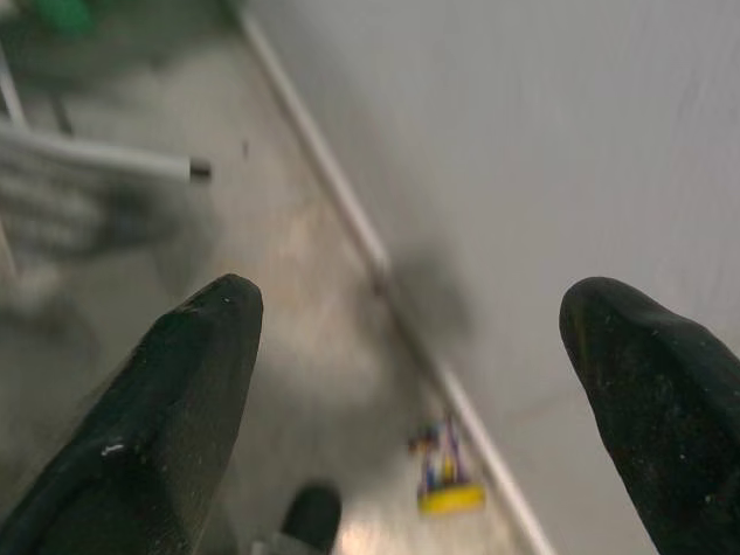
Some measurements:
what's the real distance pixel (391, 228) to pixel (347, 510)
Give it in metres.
My estimate is 0.376 metres.
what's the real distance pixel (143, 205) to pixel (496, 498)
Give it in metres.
My estimate is 0.718 metres.
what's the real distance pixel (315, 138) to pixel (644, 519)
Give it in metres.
My estimate is 0.696 metres.
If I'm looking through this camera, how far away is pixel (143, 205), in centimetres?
The camera is 81.8 centimetres from pixel (143, 205).
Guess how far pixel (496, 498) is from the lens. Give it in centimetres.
It's about 59.1 centimetres away.
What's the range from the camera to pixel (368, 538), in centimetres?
The camera is 61.5 centimetres from pixel (368, 538).
